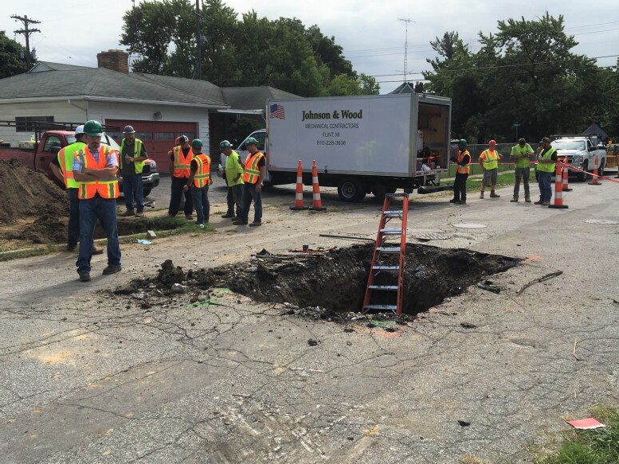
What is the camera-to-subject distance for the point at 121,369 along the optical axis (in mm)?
4622

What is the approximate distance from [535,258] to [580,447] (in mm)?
5622

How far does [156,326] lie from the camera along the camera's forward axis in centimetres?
564

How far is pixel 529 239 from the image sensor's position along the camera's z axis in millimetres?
10173

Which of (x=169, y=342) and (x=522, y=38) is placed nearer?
(x=169, y=342)

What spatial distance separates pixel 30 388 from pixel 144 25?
56191mm

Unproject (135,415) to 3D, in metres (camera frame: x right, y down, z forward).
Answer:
(-1.15, 1.21, 3.90)

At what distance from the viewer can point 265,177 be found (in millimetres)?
18405

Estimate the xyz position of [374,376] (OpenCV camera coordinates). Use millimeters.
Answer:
(502, 1111, 4473)

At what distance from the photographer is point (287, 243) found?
32.1ft

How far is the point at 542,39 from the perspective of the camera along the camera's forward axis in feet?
151

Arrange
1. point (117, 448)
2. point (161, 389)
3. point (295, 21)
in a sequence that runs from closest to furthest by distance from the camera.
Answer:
point (117, 448)
point (161, 389)
point (295, 21)

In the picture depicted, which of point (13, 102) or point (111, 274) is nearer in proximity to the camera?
point (111, 274)

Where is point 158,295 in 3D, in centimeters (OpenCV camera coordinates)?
(-171, 72, 668)

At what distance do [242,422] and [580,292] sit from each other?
4.71 meters

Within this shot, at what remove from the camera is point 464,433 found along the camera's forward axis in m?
3.64

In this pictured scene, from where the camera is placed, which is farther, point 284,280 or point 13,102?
point 13,102

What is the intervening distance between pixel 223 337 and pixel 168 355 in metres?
0.58

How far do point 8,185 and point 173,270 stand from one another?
6.97 m

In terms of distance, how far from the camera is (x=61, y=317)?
5944mm

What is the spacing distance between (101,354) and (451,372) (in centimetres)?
287

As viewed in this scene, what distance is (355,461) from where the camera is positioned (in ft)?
11.0

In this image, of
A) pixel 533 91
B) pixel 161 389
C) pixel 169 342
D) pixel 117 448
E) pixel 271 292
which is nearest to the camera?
pixel 117 448
